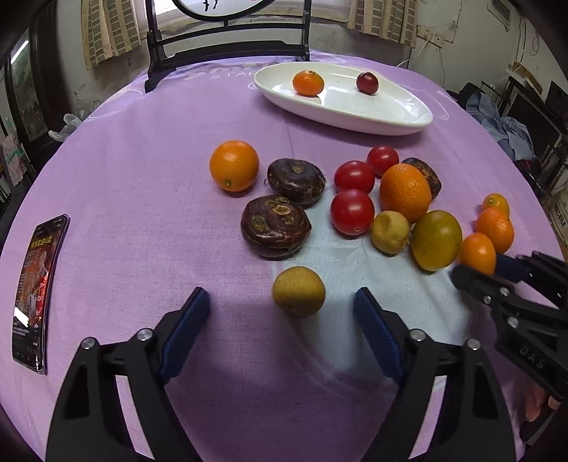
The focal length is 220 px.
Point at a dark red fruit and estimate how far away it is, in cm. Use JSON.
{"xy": [367, 82], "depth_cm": 26.8}
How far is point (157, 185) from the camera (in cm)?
16.4
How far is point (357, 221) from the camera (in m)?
0.128
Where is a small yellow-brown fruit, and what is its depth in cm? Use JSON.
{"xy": [298, 291], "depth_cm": 10.1}
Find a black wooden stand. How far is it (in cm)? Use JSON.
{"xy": [227, 50], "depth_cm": 34.5}
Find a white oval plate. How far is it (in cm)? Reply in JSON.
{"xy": [341, 117], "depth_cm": 17.9}
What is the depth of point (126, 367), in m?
0.049
